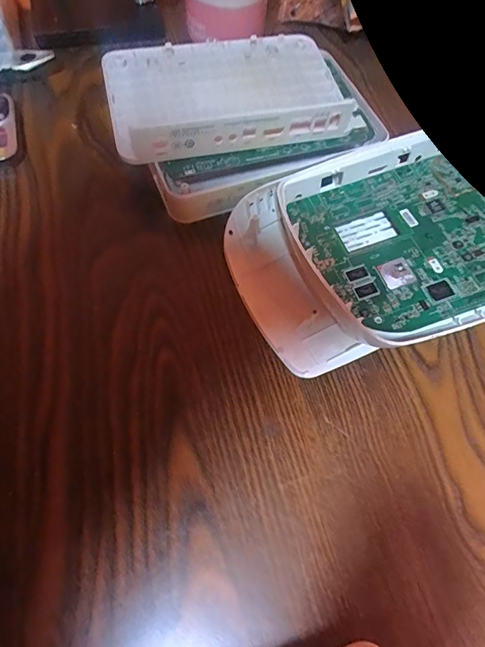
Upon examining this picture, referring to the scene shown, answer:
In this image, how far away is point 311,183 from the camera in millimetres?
260

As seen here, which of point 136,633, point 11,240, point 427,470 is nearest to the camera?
point 136,633

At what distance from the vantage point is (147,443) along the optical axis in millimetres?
220

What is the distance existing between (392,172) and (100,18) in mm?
269

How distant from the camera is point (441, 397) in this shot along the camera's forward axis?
239mm

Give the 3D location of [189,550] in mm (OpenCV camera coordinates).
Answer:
(-28, 119, 200)

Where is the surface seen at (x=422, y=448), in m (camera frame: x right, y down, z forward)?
(0.107, 0.074, 0.226)

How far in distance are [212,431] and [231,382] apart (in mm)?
32

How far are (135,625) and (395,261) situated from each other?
246 mm

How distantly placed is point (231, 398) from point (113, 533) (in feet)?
0.310

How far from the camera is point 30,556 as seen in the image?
0.650ft

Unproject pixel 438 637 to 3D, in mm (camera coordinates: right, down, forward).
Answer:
(98, 157, 191)

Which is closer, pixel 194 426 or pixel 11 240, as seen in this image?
pixel 194 426

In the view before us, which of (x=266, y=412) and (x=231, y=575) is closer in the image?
(x=231, y=575)

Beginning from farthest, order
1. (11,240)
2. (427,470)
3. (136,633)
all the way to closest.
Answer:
(11,240) → (427,470) → (136,633)

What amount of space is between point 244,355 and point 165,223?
115mm

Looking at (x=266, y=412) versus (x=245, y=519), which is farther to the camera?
(x=266, y=412)

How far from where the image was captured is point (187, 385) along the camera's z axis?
0.233m

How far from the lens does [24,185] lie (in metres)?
0.263

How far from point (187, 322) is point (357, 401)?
0.390 ft

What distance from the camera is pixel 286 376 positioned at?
23.8cm

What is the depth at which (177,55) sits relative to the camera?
291mm

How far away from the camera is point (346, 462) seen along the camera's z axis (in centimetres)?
22.1
